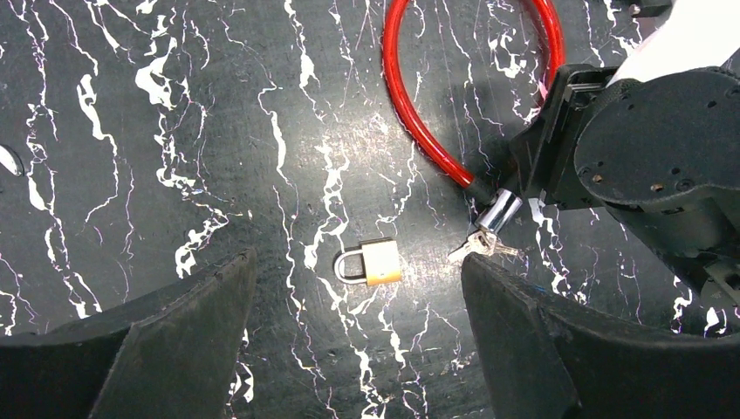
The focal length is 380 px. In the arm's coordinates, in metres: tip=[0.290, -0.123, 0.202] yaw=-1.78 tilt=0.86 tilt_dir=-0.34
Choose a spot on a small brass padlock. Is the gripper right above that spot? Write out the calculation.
Small brass padlock: pixel (374, 262)
Where the gripper would land: (328, 227)
Gap right in the image ≈ 0.040 m
Gap up in the image ≈ -0.030 m
Image right, in the arm's axes = (cos(yaw), sin(yaw)) = (cos(-1.78), sin(-1.78)) = (-0.208, -0.978)
Image up, in the arm's axes = (-sin(yaw), cos(yaw)) = (0.978, -0.208)
Move = gap right × image right + gap up × image up = 0.040 × (-0.208, -0.978) + (-0.030) × (0.978, -0.208) = (-0.038, -0.033) m
New position = tip + move = (0.290, -0.123) + (-0.038, -0.033) = (0.252, -0.156) m
Length of the move = √((-0.038)² + (-0.033)²) = 0.050 m
Lined up (within 0.02 m)? 0.050 ≥ 0.02, so no
